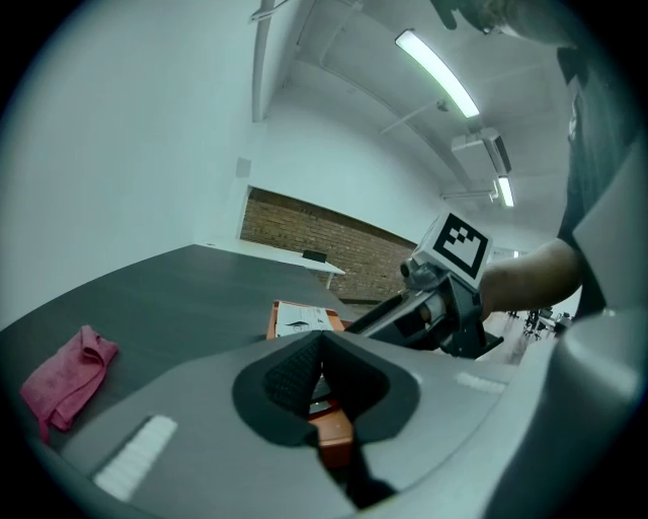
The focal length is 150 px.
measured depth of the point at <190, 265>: 50.7 centimeters
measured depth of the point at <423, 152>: 206.3 centimeters
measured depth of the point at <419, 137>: 177.8 centimeters
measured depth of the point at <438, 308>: 12.1 centimeters
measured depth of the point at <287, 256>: 127.0 centimeters
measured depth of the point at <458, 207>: 303.1 centimeters
